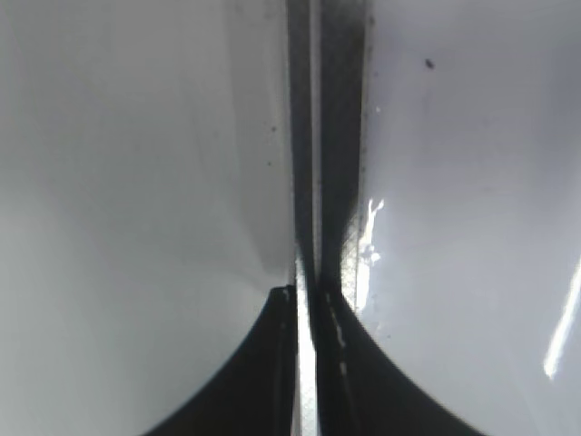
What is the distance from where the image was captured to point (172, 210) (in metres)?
0.111

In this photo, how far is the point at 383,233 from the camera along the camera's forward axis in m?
0.112

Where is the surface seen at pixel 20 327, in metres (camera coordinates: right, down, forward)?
(-0.078, 0.036, 0.130)

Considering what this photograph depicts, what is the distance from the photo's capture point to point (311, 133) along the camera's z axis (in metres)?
0.101

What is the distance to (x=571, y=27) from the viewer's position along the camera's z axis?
90mm

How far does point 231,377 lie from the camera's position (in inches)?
3.05

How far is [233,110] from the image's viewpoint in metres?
0.099

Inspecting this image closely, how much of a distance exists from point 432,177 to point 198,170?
0.182ft

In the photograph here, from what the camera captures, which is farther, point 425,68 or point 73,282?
point 73,282

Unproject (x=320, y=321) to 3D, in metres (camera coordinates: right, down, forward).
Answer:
(0.007, 0.026, 0.099)

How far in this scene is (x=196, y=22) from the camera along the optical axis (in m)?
0.090

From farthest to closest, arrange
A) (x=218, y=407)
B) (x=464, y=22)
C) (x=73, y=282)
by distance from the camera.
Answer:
(x=73, y=282)
(x=464, y=22)
(x=218, y=407)

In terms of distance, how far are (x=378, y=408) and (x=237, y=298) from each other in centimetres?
6.3

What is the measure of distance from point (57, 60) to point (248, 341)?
0.071 m

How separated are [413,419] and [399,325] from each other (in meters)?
0.063

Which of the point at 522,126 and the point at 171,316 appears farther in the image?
the point at 171,316

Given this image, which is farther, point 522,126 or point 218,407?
point 522,126

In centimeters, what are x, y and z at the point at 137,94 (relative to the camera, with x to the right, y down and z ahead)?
(-3.3, -2.4, 9.8)

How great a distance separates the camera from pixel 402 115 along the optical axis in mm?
99

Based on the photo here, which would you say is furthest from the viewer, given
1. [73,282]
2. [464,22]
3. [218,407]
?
[73,282]

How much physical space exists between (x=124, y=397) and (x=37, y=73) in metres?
0.102

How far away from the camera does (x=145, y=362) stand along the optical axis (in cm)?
13.6
